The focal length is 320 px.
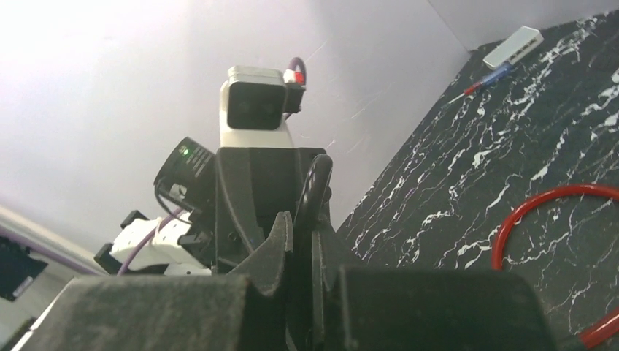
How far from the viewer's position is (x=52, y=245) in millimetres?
670

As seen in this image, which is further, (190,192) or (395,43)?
(395,43)

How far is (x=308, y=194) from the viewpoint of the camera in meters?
0.127

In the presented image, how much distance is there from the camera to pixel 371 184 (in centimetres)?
82.9

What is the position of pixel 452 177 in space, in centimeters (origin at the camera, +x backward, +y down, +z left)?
(-61.5, -0.3, -27.7)

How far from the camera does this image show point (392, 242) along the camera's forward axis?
2.072ft

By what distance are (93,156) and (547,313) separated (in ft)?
2.759

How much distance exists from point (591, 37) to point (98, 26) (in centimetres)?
94.9

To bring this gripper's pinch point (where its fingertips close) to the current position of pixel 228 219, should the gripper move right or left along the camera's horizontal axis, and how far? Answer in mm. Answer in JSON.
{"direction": "left", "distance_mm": 53}

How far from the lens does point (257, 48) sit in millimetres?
741

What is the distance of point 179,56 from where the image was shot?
2.294 feet

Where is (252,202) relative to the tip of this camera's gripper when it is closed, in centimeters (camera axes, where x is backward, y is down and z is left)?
(-5.2, -0.4, 3.4)

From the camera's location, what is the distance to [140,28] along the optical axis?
66.8 cm

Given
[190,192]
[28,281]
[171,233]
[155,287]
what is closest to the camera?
[155,287]

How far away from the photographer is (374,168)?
33.96 inches

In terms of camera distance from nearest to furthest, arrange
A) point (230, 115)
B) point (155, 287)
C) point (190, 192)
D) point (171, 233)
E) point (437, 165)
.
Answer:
point (155, 287) < point (230, 115) < point (190, 192) < point (171, 233) < point (437, 165)

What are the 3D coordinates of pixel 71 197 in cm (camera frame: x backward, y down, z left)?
(-69.0, 4.0, 52.5)

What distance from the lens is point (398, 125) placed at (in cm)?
88.3

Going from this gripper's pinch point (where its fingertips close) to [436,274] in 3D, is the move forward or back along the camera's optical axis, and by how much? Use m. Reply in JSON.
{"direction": "back", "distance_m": 0.115}

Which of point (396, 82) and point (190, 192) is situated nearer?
point (190, 192)

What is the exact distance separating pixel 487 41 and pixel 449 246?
0.607 metres

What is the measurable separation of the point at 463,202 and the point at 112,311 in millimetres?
597

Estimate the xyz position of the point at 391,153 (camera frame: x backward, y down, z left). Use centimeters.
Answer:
(-85.1, -6.9, -21.9)

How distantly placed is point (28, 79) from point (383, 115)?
2.639ft

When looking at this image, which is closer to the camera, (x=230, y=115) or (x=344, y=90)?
(x=230, y=115)

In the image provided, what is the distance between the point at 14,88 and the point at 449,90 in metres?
0.976

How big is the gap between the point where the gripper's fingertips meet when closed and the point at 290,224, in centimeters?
2.6
